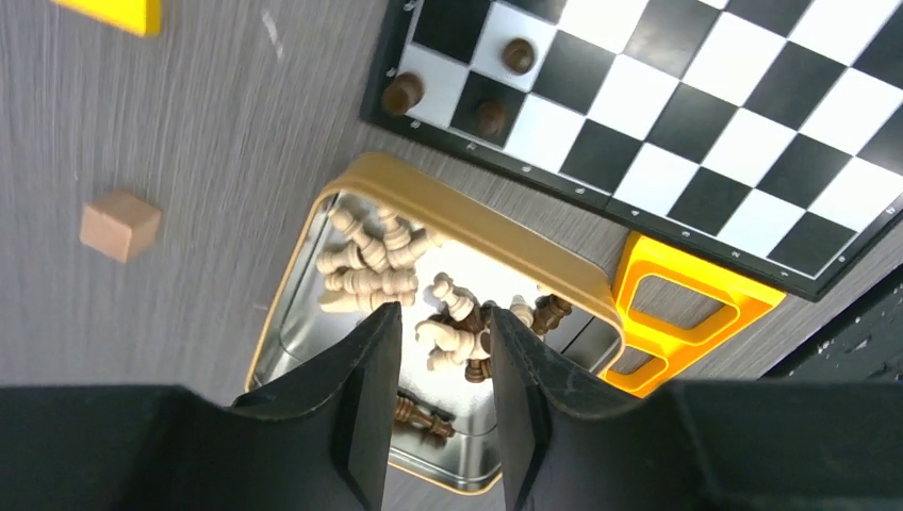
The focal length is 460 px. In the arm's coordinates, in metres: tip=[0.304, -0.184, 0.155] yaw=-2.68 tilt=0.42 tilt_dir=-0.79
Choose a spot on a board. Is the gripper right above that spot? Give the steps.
Board: at (704, 114)
Going straight down, the gripper lands at: (477, 182)
Gap right in the image ≈ 0.110 m
Gap up in the image ≈ 0.045 m
Image right, in the arm's axes = (cos(yaw), sin(yaw)) = (cos(-2.68), sin(-2.68)) = (-0.895, -0.445)
Image up, in the arm's axes = (-sin(yaw), cos(yaw)) = (0.445, -0.895)
Move = gap right × image right + gap up × image up = 0.110 × (-0.895, -0.445) + 0.045 × (0.445, -0.895) = (-0.078, -0.089) m
Goal = tip + move = (0.304, -0.184) + (-0.078, -0.089) = (0.226, -0.273) m
Distance to move = √((-0.078)² + (-0.089)²) = 0.118 m
Lined up (within 0.02 m)? 0.118 ≥ 0.02, so no
